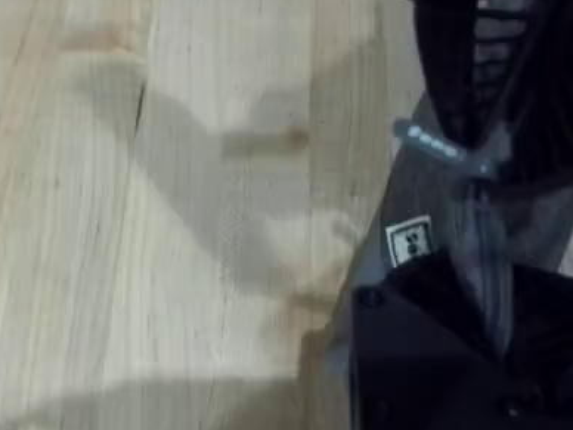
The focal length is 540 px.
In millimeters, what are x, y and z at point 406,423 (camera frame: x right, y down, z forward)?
(27, 47, 118)

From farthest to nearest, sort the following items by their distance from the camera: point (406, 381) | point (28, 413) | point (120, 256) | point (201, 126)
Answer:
point (201, 126), point (120, 256), point (28, 413), point (406, 381)

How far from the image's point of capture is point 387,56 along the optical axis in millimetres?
319

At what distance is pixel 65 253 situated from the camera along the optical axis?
268mm

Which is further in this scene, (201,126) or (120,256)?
(201,126)

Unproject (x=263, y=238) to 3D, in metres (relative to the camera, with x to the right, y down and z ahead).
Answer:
(-0.011, 0.012, 0.274)

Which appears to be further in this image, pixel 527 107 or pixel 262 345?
pixel 262 345

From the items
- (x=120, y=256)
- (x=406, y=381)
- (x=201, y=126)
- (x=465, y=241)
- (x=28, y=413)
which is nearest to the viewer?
(x=406, y=381)

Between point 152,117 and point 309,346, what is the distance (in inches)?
5.77

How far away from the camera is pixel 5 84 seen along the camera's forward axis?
30.1 cm

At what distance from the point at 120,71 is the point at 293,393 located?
194 mm

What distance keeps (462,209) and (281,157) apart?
0.138 metres

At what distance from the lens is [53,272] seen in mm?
265

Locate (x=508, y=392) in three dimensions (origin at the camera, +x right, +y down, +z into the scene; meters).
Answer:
(0.053, 0.042, 0.123)

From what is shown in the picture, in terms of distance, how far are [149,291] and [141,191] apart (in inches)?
2.07

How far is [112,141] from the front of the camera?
0.956ft

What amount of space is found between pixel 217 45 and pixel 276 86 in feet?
0.139

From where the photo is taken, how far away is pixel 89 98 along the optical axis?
0.985 feet

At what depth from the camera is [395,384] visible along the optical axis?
130 mm

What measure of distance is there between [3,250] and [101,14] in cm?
14.3

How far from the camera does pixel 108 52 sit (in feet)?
1.022

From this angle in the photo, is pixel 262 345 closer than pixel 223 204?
Yes

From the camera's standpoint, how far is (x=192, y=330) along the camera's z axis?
0.256m
